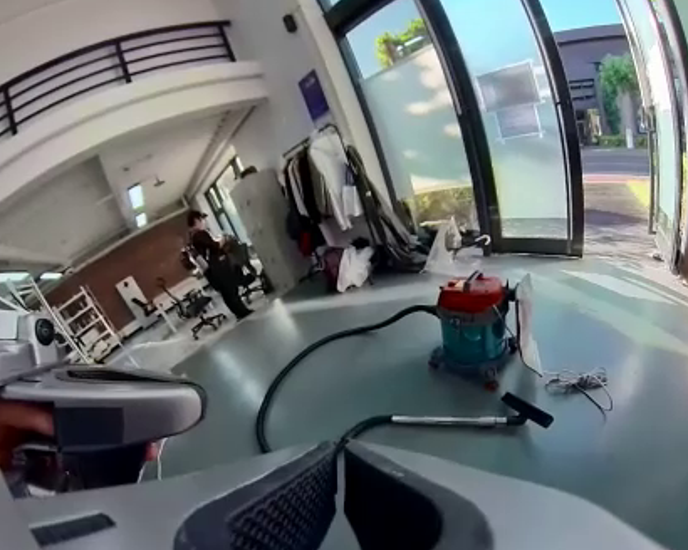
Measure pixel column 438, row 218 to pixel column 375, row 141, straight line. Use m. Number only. 1.03
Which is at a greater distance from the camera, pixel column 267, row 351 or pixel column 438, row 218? pixel column 438, row 218
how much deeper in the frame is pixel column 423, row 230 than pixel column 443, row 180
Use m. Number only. 0.48
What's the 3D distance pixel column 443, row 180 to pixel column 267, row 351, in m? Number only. 2.22
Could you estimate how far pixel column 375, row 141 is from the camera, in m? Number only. 2.53
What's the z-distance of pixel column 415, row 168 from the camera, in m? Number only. 2.45
